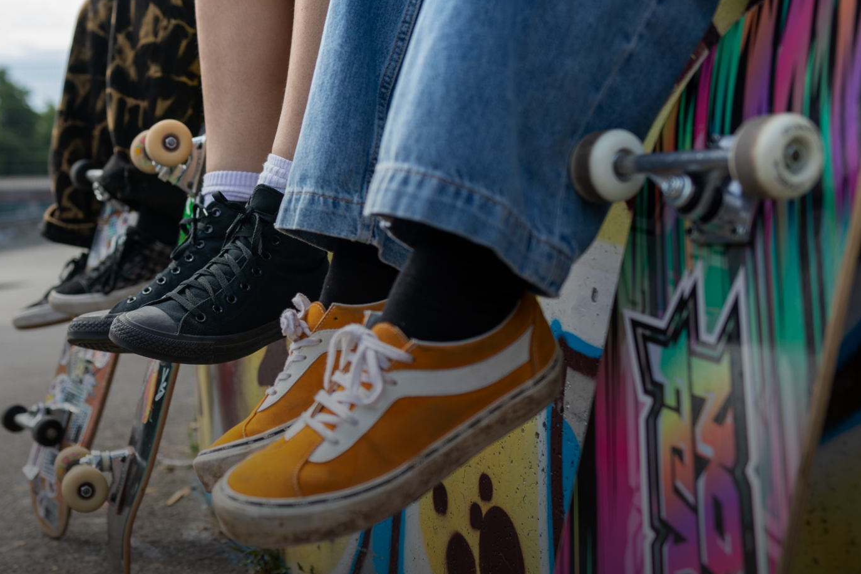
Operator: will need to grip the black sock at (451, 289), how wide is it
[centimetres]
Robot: 8.6
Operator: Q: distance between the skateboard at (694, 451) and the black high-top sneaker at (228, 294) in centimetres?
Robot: 52.7
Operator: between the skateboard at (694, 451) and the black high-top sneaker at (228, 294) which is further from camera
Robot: black high-top sneaker
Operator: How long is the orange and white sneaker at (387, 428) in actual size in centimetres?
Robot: 29.7
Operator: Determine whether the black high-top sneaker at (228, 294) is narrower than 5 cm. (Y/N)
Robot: N.
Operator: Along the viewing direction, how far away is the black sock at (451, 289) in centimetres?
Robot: 91.1
